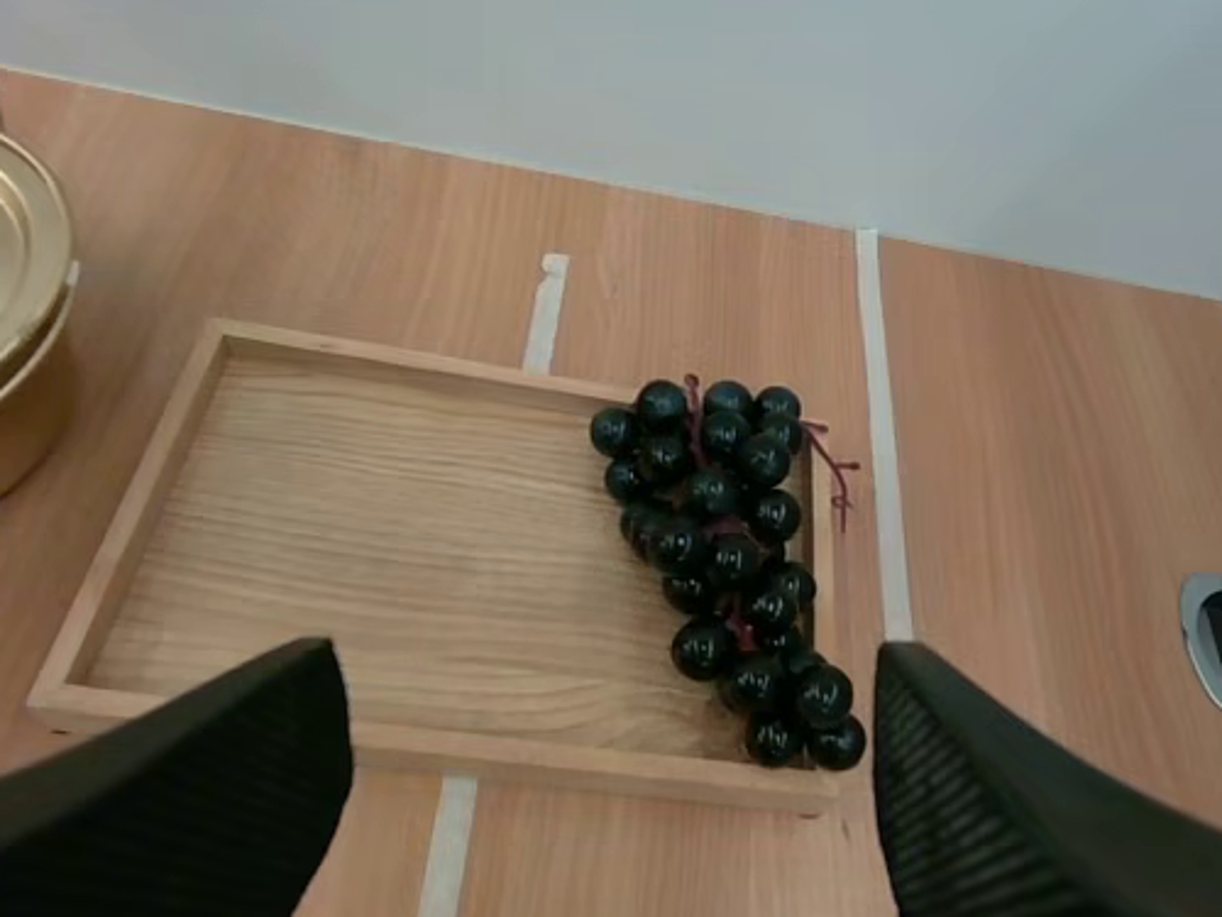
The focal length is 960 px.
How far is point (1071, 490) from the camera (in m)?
0.456
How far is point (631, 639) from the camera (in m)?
0.360
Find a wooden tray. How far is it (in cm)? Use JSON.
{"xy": [404, 507], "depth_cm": 37.0}
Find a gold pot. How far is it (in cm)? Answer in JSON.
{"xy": [3, 270], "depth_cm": 31.7}
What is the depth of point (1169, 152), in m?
0.480
